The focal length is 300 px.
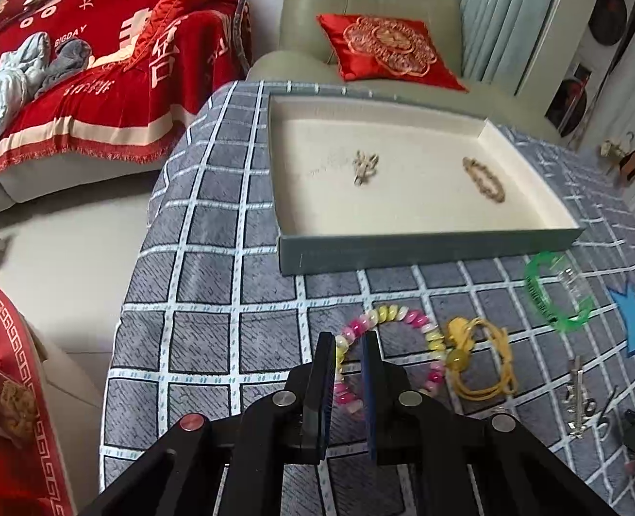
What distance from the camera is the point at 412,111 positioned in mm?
318

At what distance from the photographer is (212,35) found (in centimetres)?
57.7

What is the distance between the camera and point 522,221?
0.814 ft

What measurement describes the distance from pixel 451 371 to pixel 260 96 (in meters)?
0.372

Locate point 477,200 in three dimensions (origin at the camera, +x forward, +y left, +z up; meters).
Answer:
(0.255, -0.153, 0.056)

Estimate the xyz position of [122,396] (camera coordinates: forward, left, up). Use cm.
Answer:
(12.1, 10.5, -7.1)

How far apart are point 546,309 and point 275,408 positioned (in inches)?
8.69

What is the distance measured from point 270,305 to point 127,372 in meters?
0.093

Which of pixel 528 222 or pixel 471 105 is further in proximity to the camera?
pixel 471 105

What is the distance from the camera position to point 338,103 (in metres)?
0.302

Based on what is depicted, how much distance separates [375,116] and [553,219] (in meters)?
0.235

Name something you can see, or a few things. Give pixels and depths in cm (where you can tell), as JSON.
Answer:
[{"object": "pink-yellow bead bracelet", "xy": [394, 314]}, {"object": "red-covered sofa", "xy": [103, 72]}, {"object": "small pendant", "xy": [365, 165], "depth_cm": 25.8}, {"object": "brown bracelet", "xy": [482, 180]}, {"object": "shallow cream-lined tray", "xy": [423, 249], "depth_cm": 18.5}, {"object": "green bangle", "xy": [559, 290]}]

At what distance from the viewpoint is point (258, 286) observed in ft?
0.592

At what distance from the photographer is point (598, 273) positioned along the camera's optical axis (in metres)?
0.222

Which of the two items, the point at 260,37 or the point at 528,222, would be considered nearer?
the point at 528,222

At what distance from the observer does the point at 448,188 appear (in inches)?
10.24

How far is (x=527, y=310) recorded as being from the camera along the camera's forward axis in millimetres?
184

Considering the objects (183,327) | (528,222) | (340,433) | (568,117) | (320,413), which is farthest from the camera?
(568,117)
